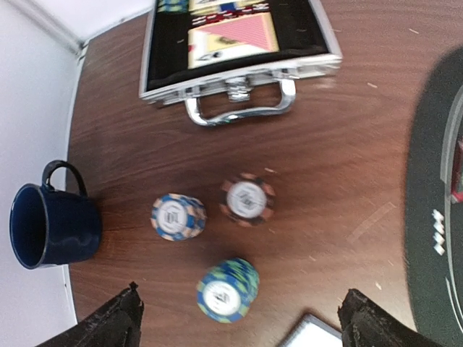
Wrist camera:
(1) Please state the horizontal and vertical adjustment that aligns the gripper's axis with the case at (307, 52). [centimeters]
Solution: 6.3 to the right; 11.4 up
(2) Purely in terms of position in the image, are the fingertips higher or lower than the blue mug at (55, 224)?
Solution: lower
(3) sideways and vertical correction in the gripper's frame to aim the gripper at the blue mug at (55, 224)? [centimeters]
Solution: 17.4 to the left; 2.7 down
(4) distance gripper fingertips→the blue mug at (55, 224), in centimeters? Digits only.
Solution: 19.6
